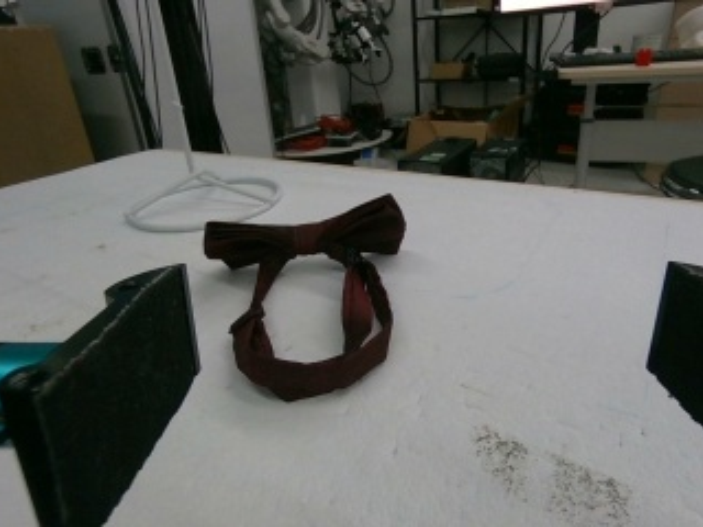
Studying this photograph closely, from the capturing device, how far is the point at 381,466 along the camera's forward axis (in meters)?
0.162

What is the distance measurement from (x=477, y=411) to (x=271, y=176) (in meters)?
0.391

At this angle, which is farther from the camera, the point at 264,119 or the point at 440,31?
the point at 440,31

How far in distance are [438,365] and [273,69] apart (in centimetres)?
276.6

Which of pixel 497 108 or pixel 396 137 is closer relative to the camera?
pixel 497 108

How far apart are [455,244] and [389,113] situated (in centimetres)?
314.9

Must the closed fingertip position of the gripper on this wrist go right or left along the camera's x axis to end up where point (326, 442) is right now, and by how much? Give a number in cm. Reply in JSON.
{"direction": "left", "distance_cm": 2.3}

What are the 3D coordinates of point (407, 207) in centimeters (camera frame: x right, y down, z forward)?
(4.6, -4.6, 38.7)

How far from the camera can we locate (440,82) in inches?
118.92

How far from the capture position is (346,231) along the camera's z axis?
0.921ft

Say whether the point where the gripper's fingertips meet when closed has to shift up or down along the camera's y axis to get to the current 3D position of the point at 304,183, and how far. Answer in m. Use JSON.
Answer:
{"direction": "up", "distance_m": 0.087}

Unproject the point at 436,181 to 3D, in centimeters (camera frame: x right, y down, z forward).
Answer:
(8.0, -7.7, 44.4)

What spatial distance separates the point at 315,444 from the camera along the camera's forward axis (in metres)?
0.174

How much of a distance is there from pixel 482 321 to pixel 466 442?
7.7 cm

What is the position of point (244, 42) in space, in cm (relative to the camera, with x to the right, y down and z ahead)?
(-50.3, -105.2, 228.6)

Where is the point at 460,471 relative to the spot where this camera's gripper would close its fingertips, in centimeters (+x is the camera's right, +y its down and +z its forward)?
(2.3, 6.3, 4.5)

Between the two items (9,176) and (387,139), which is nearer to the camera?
(9,176)

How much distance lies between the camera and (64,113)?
1.548m

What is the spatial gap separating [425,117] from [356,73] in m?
0.842

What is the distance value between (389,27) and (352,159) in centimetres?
95.2

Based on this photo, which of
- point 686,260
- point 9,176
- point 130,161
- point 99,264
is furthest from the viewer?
point 9,176

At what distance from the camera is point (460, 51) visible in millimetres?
3022

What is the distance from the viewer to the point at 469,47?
2.988m

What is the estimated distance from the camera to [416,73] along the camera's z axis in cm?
307.0

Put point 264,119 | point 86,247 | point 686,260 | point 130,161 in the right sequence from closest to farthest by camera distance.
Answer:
1. point 686,260
2. point 86,247
3. point 130,161
4. point 264,119

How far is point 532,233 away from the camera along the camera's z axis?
12.59 inches

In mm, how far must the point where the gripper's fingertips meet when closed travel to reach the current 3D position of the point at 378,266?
186
